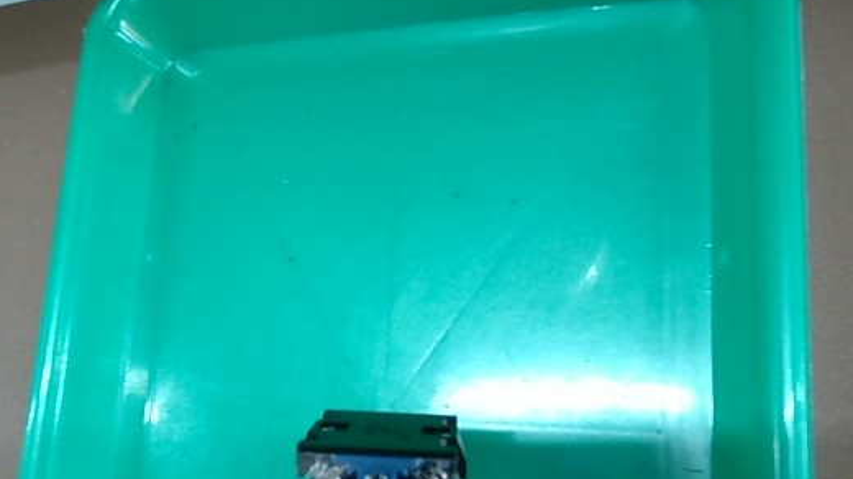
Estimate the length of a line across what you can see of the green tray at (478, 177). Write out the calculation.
Actual span ≈ 24.9 cm
Opposite edges: (51, 269), (805, 329)
Span in the image = √((805 - 51)² + (329 - 269)²) = 756 px
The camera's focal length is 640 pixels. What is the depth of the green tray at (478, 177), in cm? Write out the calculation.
Depth = focal length × actual span / span in the image = 640 × 24.9 / 756 = 21.1 cm
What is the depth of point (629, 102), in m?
0.22
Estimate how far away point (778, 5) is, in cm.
18.4
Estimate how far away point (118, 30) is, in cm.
24.8
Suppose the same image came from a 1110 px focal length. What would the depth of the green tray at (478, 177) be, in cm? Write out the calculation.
Depth = focal length × actual span / span in the image = 1110 × 24.9 / 756 = 36.6 cm
